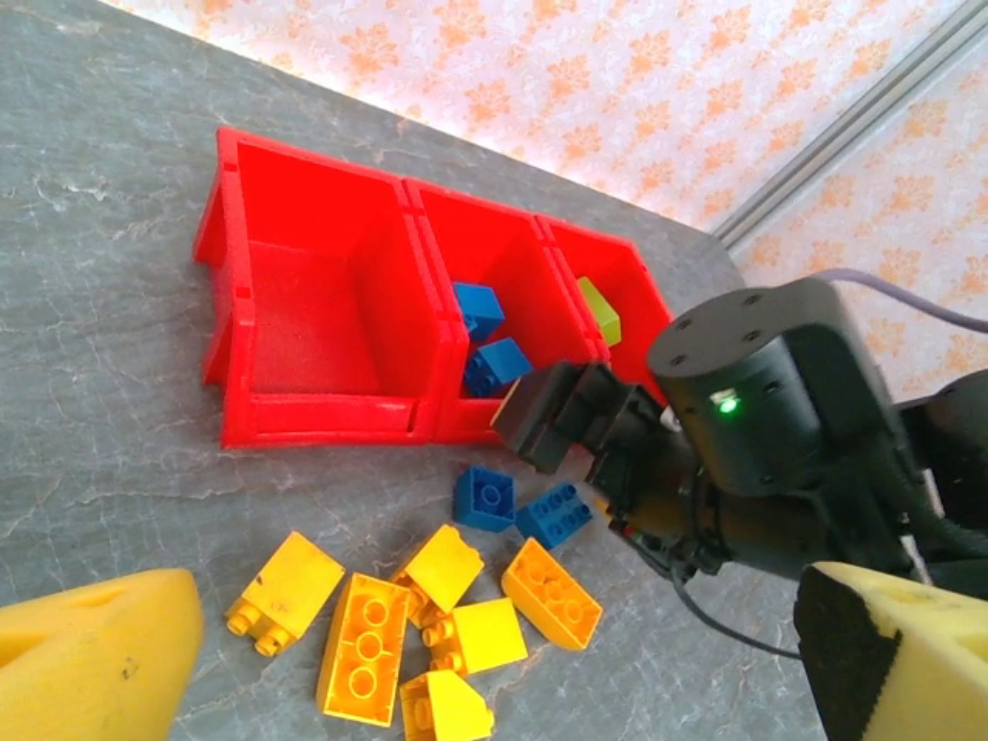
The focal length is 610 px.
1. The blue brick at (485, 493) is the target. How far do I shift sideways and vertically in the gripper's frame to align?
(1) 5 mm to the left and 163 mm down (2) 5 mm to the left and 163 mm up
(1)
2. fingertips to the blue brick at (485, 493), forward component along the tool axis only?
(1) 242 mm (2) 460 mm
(1)
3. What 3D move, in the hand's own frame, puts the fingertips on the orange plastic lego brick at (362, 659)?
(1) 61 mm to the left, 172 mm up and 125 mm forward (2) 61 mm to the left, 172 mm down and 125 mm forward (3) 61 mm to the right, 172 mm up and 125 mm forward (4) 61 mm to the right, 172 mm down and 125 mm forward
(2)
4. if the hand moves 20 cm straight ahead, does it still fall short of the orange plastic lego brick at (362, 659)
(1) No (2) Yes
(1)
